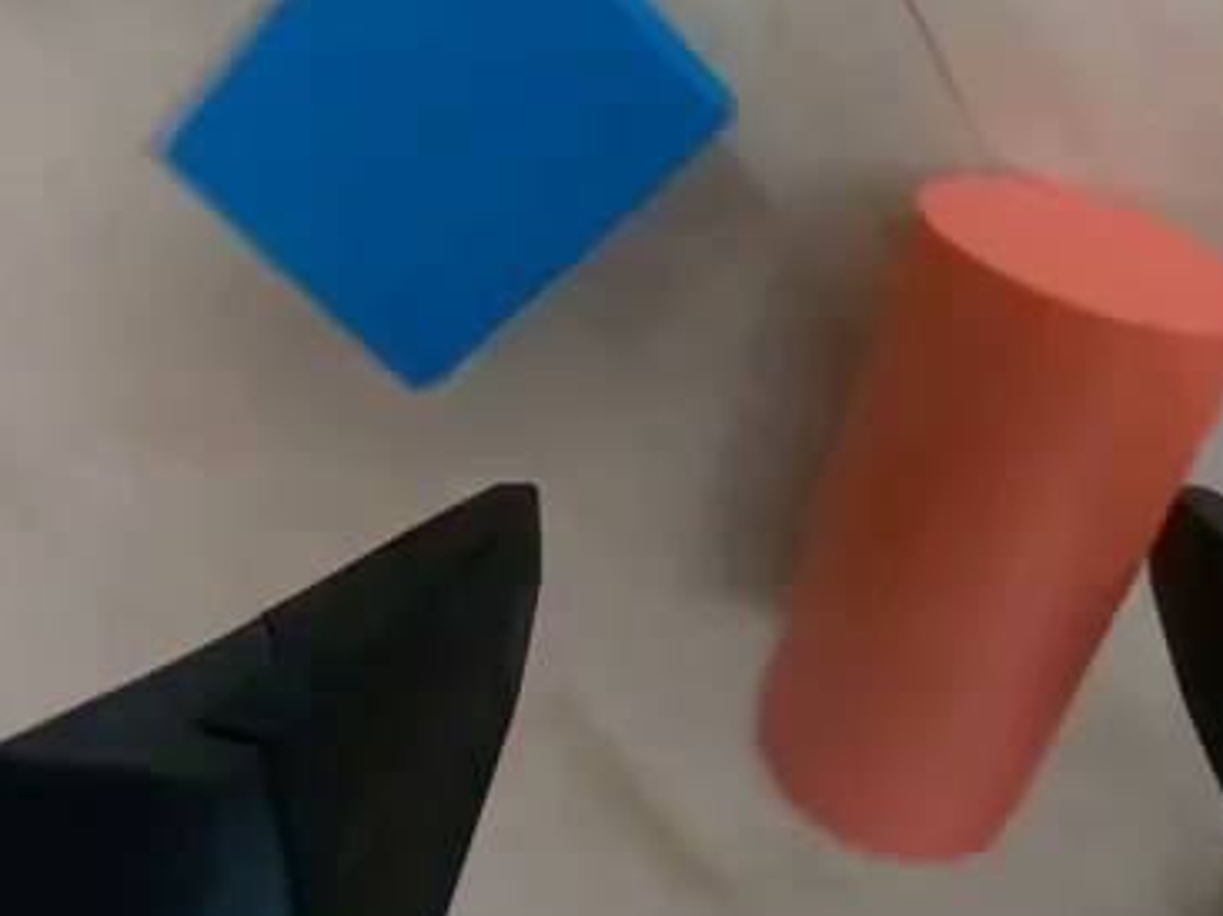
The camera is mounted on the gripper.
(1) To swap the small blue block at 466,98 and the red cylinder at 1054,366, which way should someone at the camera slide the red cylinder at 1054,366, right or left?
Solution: left
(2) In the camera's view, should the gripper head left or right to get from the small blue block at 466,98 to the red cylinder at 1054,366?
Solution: right
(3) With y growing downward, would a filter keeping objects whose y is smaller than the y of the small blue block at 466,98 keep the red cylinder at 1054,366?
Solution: no
